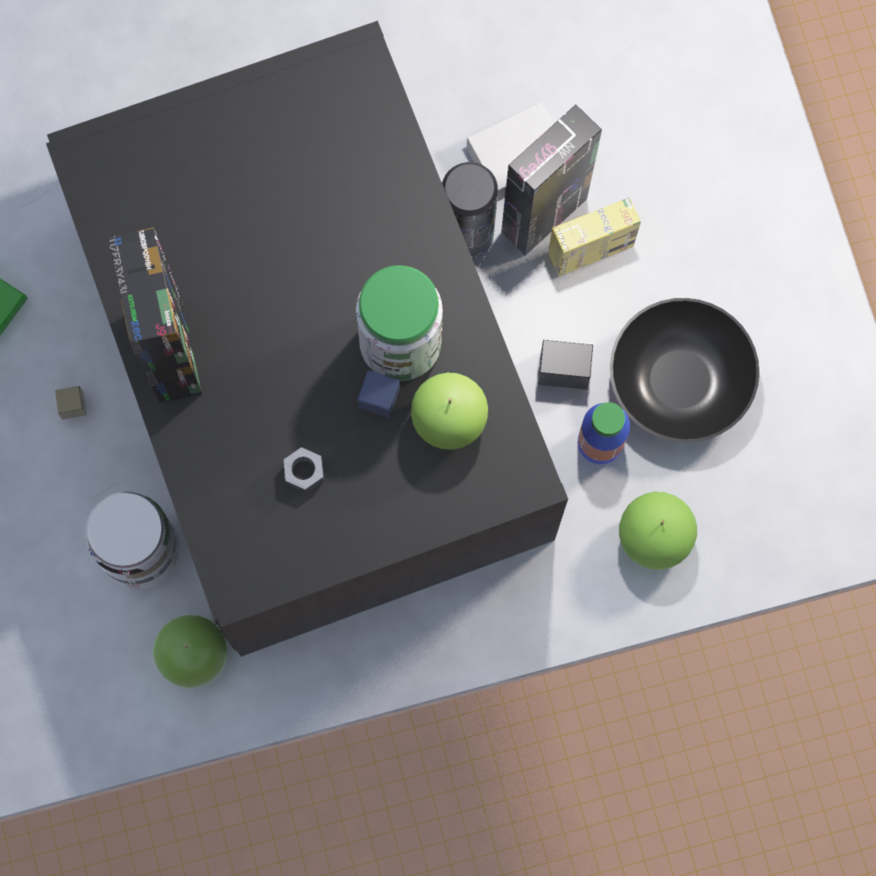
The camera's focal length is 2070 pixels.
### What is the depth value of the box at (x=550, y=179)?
6.1 ft

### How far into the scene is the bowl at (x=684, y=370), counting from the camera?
6.6 ft

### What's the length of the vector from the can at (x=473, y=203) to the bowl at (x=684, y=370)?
0.9 ft

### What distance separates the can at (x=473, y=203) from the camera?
6.3 ft

